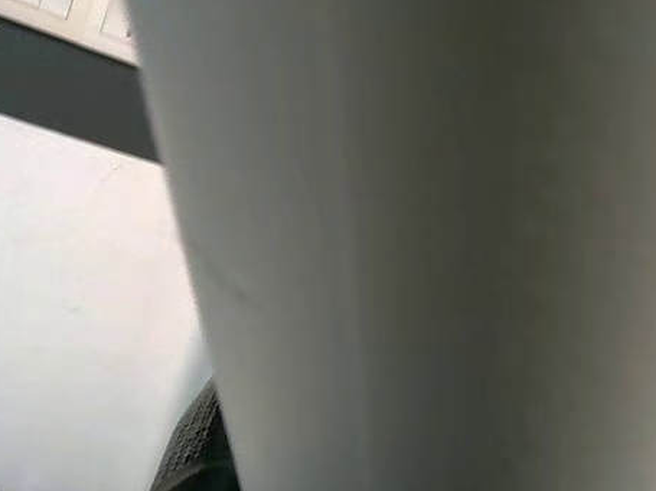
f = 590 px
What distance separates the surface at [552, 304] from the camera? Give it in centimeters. 4.8 cm.
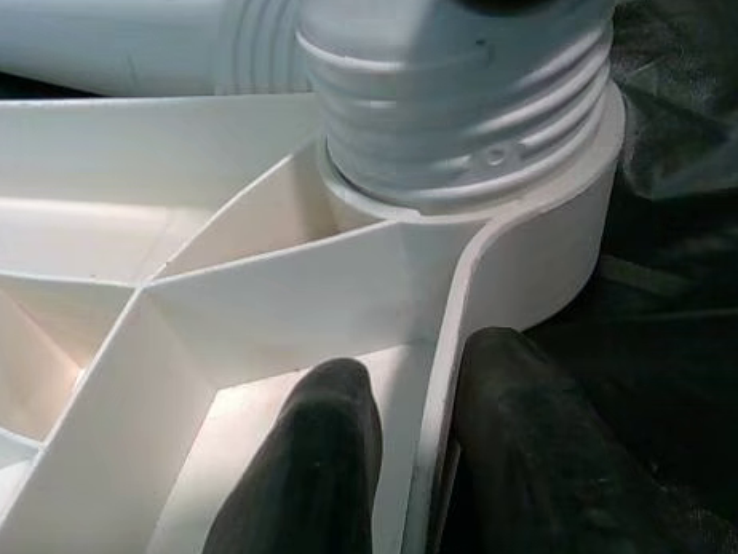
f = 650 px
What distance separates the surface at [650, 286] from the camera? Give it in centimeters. 12.7 cm.
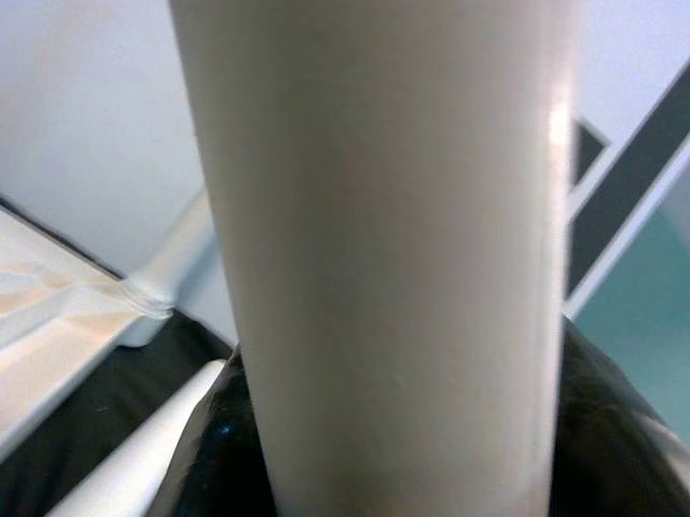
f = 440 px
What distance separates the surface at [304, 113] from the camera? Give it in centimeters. 5.2 cm.
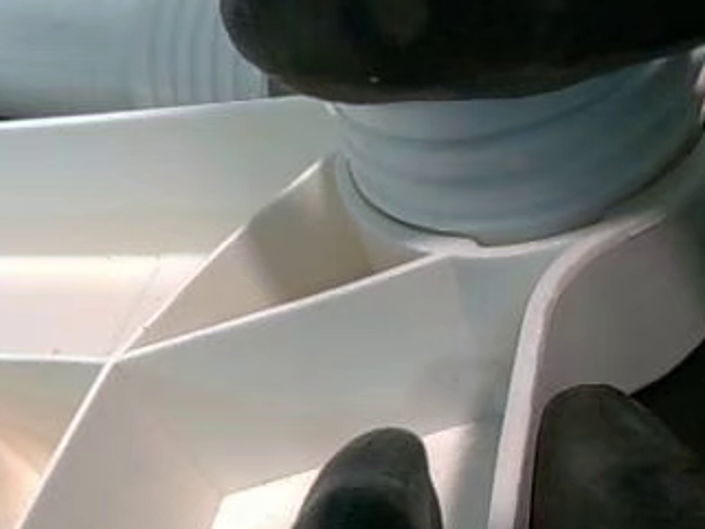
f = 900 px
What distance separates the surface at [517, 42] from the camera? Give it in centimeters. 7.3 cm.
